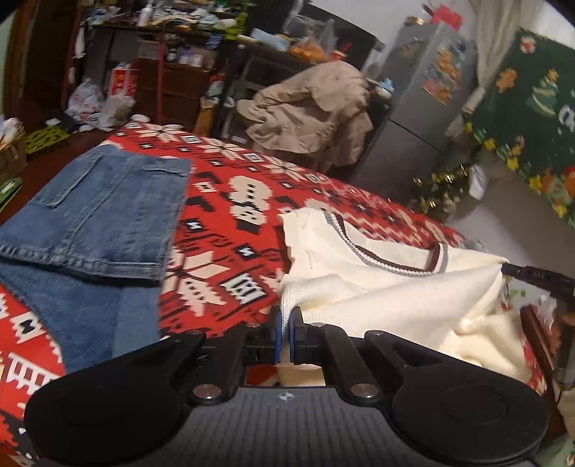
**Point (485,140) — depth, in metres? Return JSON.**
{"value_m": 1.059}

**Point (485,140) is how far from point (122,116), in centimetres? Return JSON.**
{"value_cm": 220.5}

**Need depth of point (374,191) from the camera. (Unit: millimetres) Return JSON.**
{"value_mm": 1746}

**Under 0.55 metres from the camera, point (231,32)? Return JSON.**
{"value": false}

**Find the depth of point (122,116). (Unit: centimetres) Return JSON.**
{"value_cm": 135.4}

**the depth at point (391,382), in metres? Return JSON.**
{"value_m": 0.067}

